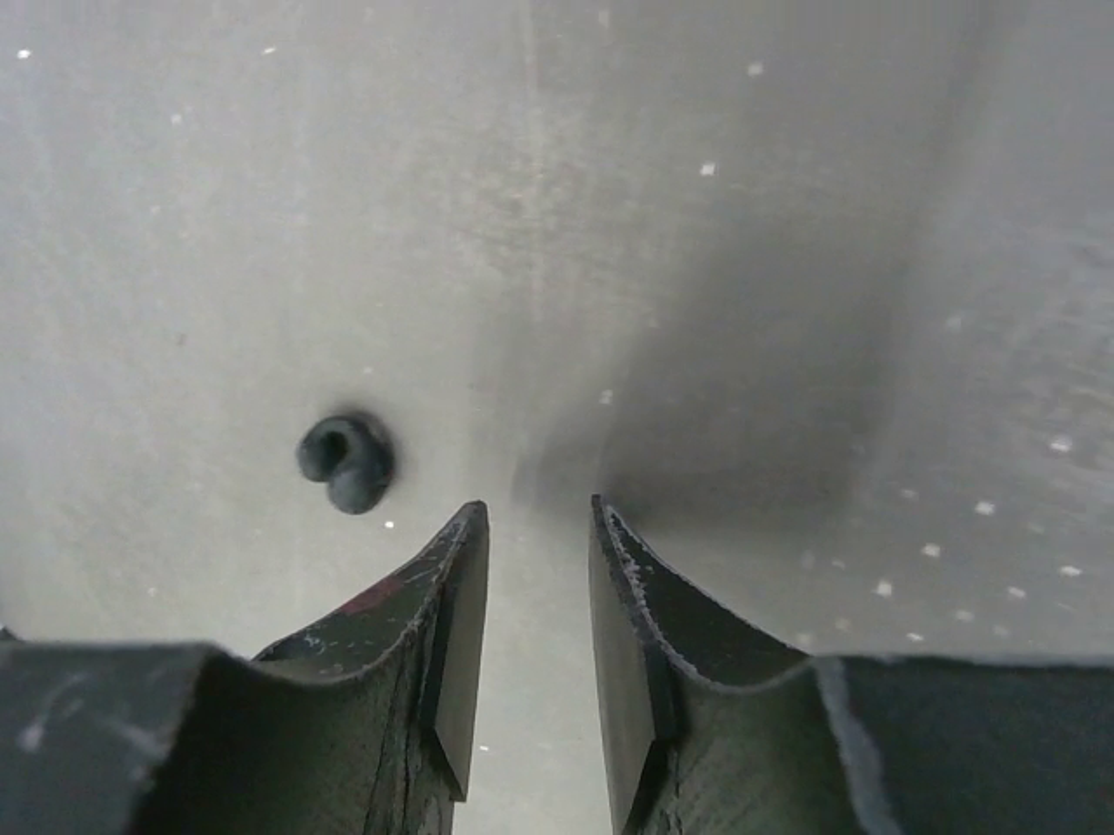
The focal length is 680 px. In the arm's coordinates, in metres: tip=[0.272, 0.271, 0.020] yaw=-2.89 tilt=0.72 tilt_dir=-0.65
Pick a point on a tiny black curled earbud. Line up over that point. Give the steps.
Tiny black curled earbud: pixel (342, 453)
Going straight down, the gripper lands at: (558, 500)
Offset right in the picture ≈ -0.057 m
Offset up in the picture ≈ 0.003 m
Picture right, in the arm's axes = (cos(yaw), sin(yaw)) = (cos(-2.89), sin(-2.89)) = (-0.969, -0.249)
Picture up, in the arm's axes = (-sin(yaw), cos(yaw)) = (0.249, -0.969)
Move = offset right × picture right + offset up × picture up = -0.057 × (-0.969, -0.249) + 0.003 × (0.249, -0.969) = (0.056, 0.011) m
New position = tip + move = (0.272, 0.271) + (0.056, 0.011) = (0.328, 0.282) m
Length of the move = √(0.056² + 0.011²) = 0.057 m
Lined up before the move (within 0.02 m)? 0.057 ≥ 0.02, so no
